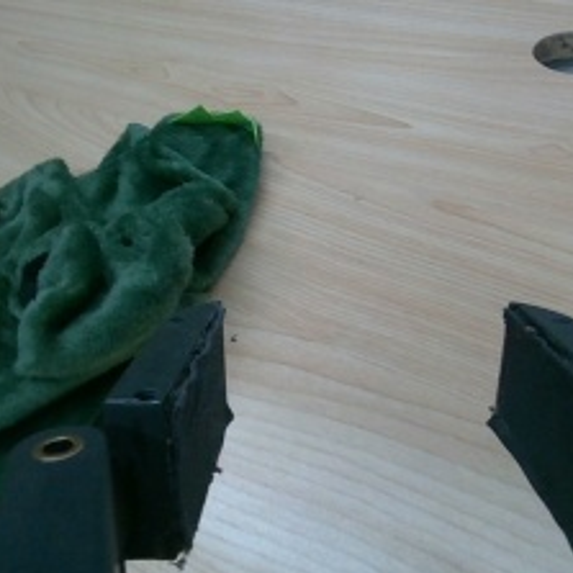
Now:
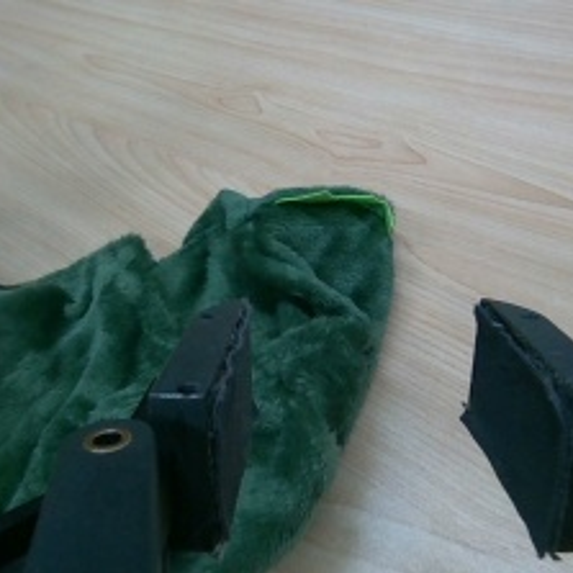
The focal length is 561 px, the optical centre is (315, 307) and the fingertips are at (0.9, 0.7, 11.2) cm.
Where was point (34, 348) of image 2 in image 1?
out of view
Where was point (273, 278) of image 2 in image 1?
[162, 170]
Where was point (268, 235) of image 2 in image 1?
[159, 143]
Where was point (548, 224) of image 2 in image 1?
[383, 139]
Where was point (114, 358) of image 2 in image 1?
[38, 231]
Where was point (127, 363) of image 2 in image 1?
[46, 229]
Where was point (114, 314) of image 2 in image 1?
[39, 205]
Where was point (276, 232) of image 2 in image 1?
[166, 141]
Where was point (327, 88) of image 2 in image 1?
[223, 57]
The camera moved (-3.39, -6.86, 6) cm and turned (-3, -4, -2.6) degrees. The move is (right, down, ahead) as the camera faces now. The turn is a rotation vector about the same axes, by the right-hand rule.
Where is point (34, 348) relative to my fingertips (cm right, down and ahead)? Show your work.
Same point in image 1: out of view, so can't triangulate
Depth: about 20.2 cm
Right of the camera = (x - centre x) * depth / focal length = (34 - 315) * 20.2 / 561 = -10.1 cm
Down from the camera = (y - centre y) * depth / focal length = (348 - 307) * 20.2 / 561 = 1.5 cm
From the fingertips = (right, down, depth) - fingertips = (-10.1, 1.5, 20.2) - (0.9, 0.7, 11.2) = (-11.0, 0.8, 9.0) cm
Would closing now pinch that exact spot? no
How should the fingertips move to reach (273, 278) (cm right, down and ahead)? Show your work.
Same point in image 1: (162, 170)
Lens distortion: small
With the camera's turn undone = (162, 170) rotated by (3, 4, 2.6) degrees = (208, 135)
Disparity in y = 135 - 278 = -143 px
Pixels from centre = 135 - 307 = -172 px
Depth = (focal length * move down - pixels from centre * move ahead) / disparity = (561 * (-6.86) - (-172) * 6) / (-143) = (-3848.46 - (-1032)) / (-143) = -2816.46 / (-143) = 19.7 cm
Right of the camera = (x - centre x) * depth / focal length = (273 - 315) * 19.7 / 561 = -1.5 cm
Down from the camera = (y - centre y) * depth / focal length = (278 - 307) * 19.7 / 561 = -1.0 cm
From the fingertips = (right, down, depth) - fingertips = (-1.5, -1.0, 19.7) - (0.9, 0.7, 11.2) = (-2.4, -1.7, 8.5) cm
Would closing now pinch that exact spot? no
